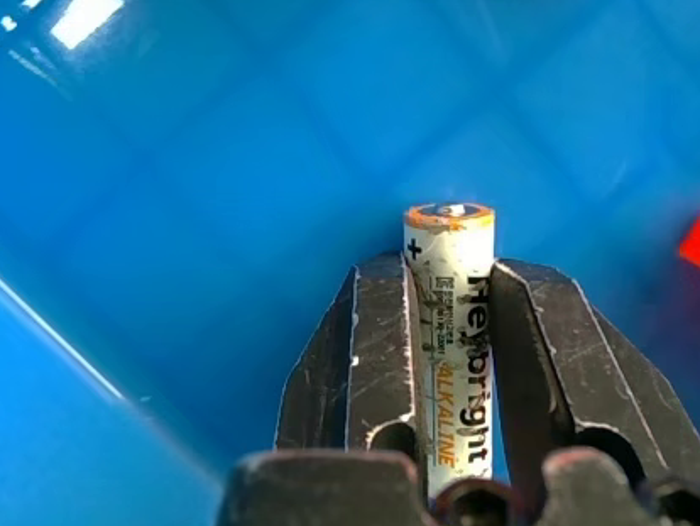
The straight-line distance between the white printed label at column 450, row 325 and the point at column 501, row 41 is 4.6 centimeters.
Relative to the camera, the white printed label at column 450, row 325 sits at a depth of 10.6 centimeters.
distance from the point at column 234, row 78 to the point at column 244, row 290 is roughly 3.3 centimeters
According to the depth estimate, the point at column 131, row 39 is 10.2 centimeters from the camera.
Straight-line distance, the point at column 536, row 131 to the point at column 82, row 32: 7.1 centimeters.
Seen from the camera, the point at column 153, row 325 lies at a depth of 11.1 centimeters.
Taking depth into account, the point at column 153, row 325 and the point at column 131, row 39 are 4.4 centimeters apart.
